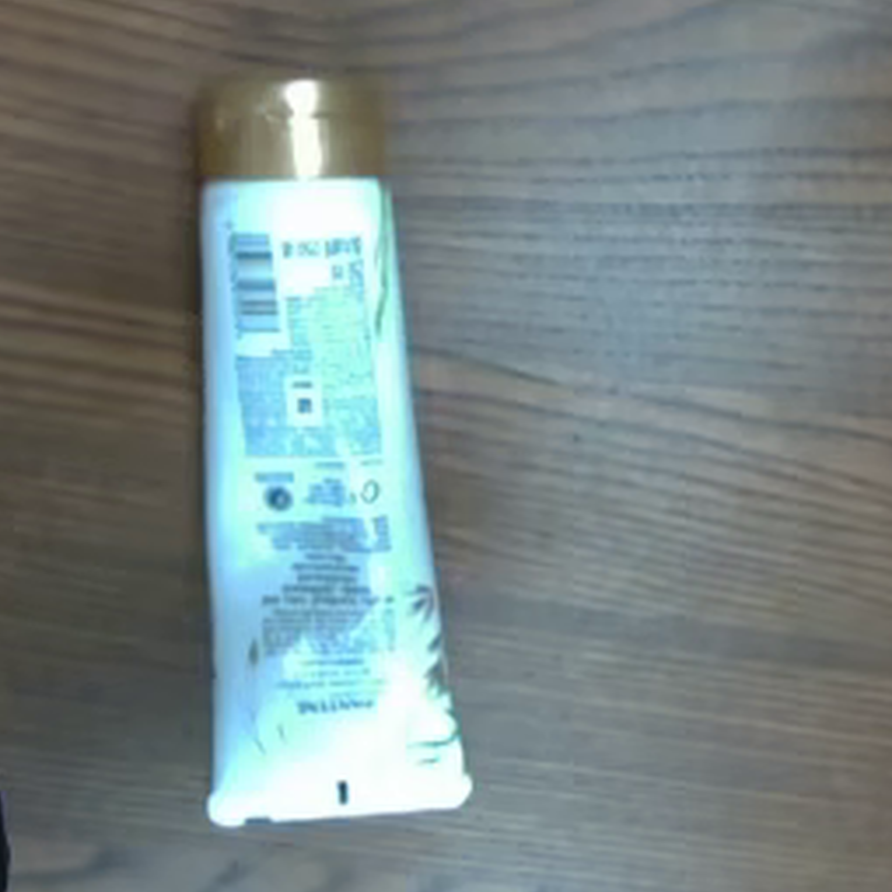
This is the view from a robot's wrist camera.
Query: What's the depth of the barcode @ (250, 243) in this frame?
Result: 29.0 cm
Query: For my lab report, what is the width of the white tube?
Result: 5.7 cm
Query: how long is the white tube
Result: 21.1 cm
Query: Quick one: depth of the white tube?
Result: 32.6 cm
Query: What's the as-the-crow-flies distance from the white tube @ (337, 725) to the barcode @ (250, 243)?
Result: 13.8 cm
